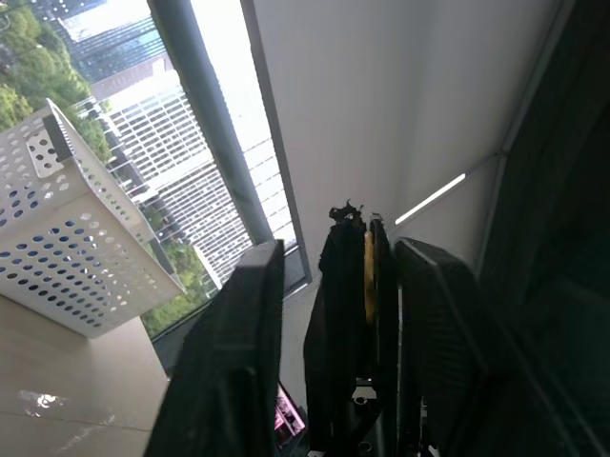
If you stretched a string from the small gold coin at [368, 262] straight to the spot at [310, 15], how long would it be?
Roughly 92.9cm.
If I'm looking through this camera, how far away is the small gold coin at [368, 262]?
Maybe 10.3cm.
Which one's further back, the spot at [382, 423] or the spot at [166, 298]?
The spot at [166, 298] is farther.
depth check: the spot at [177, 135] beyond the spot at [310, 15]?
yes
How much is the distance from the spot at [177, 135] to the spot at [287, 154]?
Somewhere around 36.7cm.
